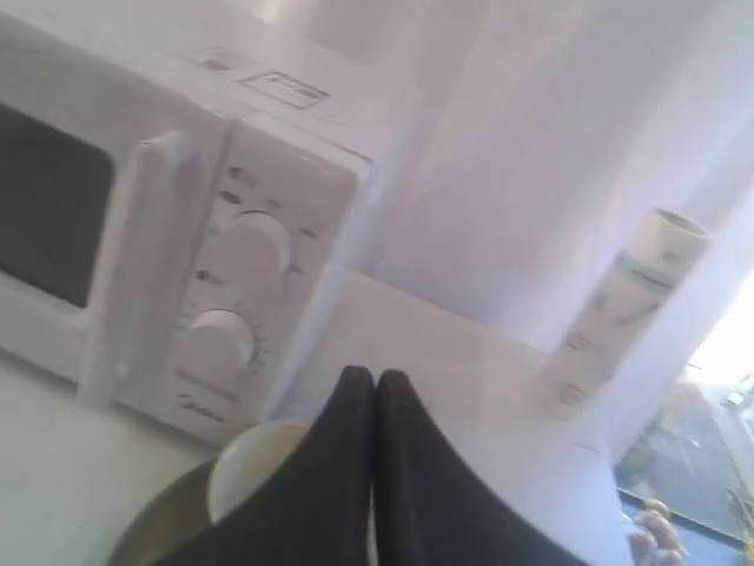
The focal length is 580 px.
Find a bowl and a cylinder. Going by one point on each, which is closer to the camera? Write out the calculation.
Bowl: at (253, 466), depth ≈ 42.6 cm
Cylinder: at (624, 301), depth ≈ 61.2 cm
Comparison: 42.6 < 61.2
Answer: bowl
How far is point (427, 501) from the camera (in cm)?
7.2
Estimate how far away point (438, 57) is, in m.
0.710
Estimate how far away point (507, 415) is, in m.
0.655
